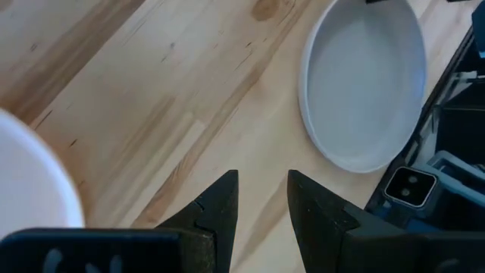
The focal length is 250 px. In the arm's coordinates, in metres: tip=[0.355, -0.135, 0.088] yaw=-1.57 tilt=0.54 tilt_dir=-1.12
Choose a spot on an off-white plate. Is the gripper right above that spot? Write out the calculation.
Off-white plate: pixel (362, 76)
Spot straight below the gripper: (198, 150)
Gap right in the image ≈ 0.185 m
Gap up in the image ≈ 0.067 m
Image right, in the arm's axes = (cos(yaw), sin(yaw)) = (cos(-1.57), sin(-1.57)) = (0.001, -1.000)
Image up, in the arm's axes = (-sin(yaw), cos(yaw)) = (1.000, 0.001)
Move = gap right × image right + gap up × image up = 0.185 × (0.001, -1.000) + 0.067 × (1.000, 0.001) = (0.067, -0.185) m
Target = tip + move = (0.355, -0.135) + (0.067, -0.185) = (0.422, -0.320) m
Length of the move = √(0.067² + (-0.185)²) = 0.197 m
Lined up (within 0.02 m)? 0.197 ≥ 0.02, so no
